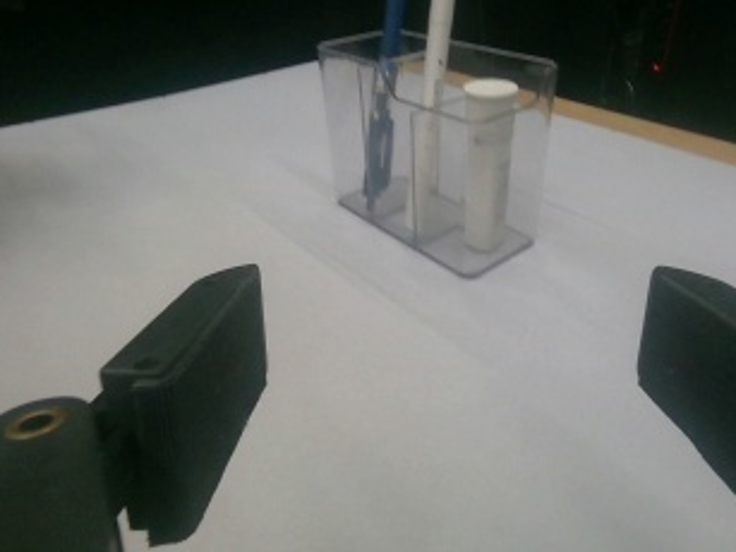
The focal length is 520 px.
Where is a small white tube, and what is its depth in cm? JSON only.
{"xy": [492, 92], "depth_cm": 25.1}
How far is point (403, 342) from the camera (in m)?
0.241
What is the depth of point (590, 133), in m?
0.444
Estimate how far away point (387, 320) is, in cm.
25.4
